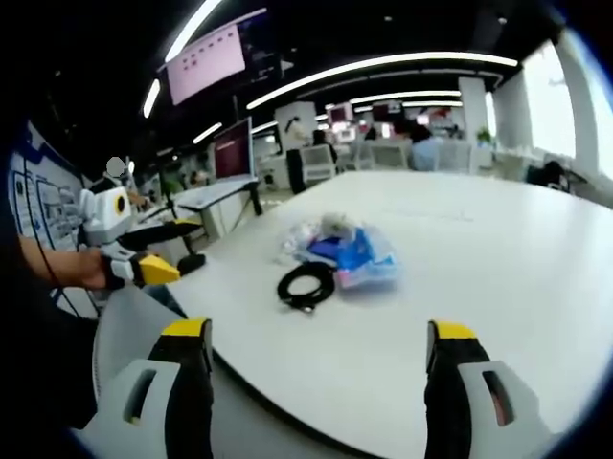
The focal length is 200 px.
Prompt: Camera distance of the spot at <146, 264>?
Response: 15.3 cm

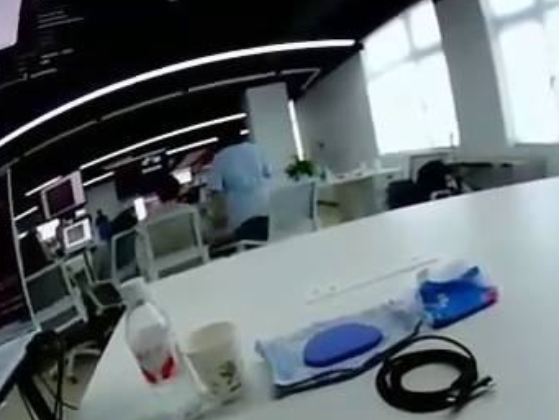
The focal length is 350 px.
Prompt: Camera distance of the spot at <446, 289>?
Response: 47.1 cm

